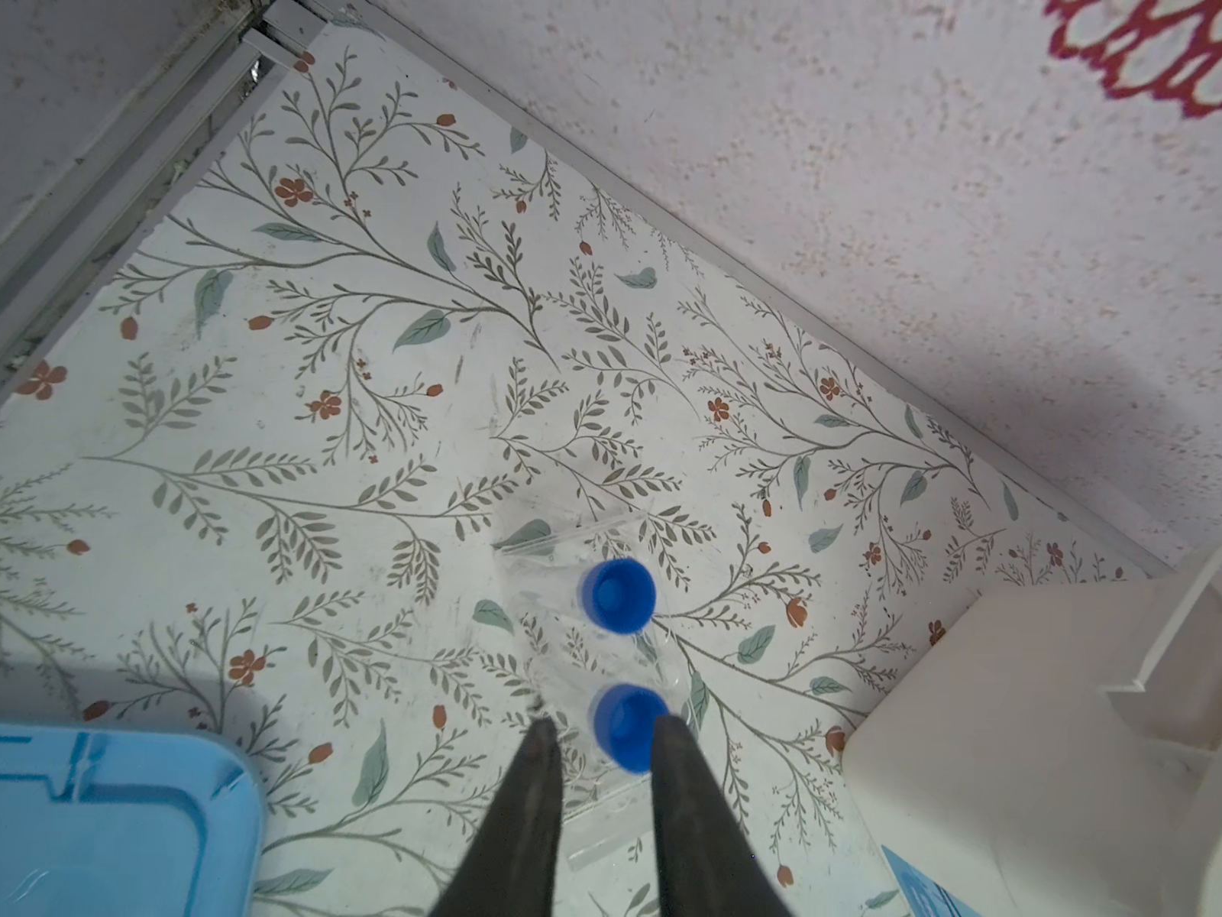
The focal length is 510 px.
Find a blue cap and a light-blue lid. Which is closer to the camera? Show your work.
Blue cap: pixel (618, 590), depth: about 11.6 cm
Light-blue lid: pixel (83, 823), depth: about 19.4 cm
Depths: 11.6 < 19.4
Closer: blue cap
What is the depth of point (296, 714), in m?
0.227
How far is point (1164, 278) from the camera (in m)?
0.280
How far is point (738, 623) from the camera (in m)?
0.306
